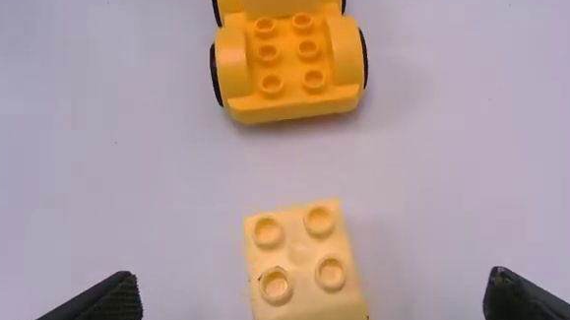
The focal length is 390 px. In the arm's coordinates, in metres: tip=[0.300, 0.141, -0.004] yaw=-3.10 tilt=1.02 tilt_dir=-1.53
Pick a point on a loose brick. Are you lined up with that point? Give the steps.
Loose brick: at (304, 288)
Spot straight below the gripper: (311, 304)
Error right in the image ~ -0.002 m
Error up in the image ~ 0.004 m
Image right, in the arm's axes = (cos(yaw), sin(yaw)) = (cos(-3.10), sin(-3.10)) = (-0.999, -0.042)
Image up, in the arm's axes = (-sin(yaw), cos(yaw)) = (0.042, -0.999)
Move = error right * image right + error up * image up = -0.002 * (-0.999, -0.042) + 0.004 * (0.042, -0.999) = (0.002, -0.004) m
Goal = tip + move = (0.300, 0.141) + (0.002, -0.004) = (0.302, 0.137) m
Length of the move = sqrt(0.002**2 + (-0.004)**2) = 0.004 m
Lined up (within 0.02 m)? 0.004 < 0.02, so yes
